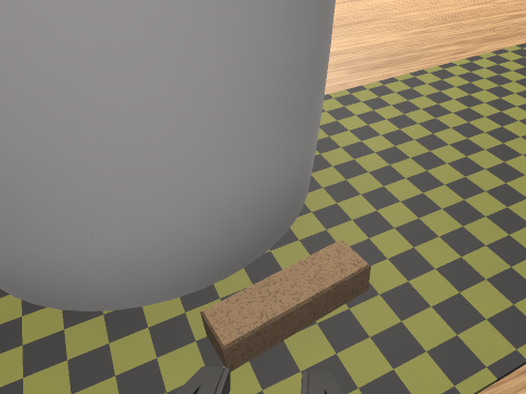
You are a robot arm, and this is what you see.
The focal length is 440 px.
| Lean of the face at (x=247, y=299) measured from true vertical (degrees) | 90 |
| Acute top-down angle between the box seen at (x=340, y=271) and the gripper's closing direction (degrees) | 36 |
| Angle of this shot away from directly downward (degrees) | 51 |
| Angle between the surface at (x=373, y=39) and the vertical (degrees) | 90 |
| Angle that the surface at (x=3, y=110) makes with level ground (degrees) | 85 |
